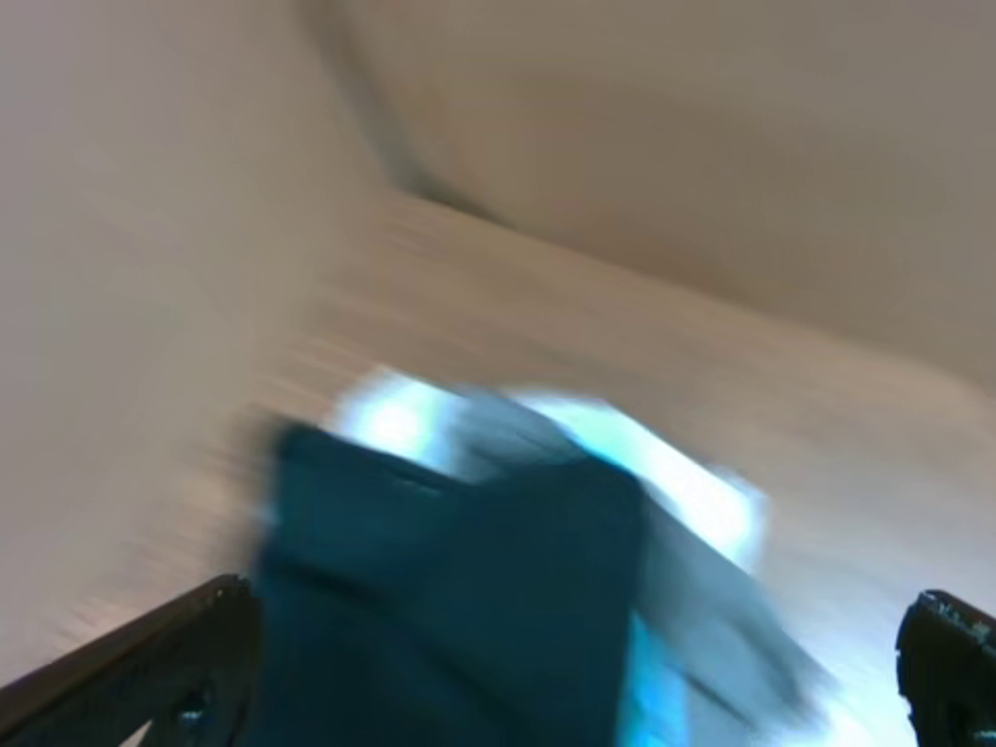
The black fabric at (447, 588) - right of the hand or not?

No.

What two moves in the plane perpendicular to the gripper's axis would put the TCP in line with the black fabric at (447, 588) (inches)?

Left 3.0 inches / down 7.7 inches.

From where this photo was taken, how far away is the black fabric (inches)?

Roughly 14.6 inches.

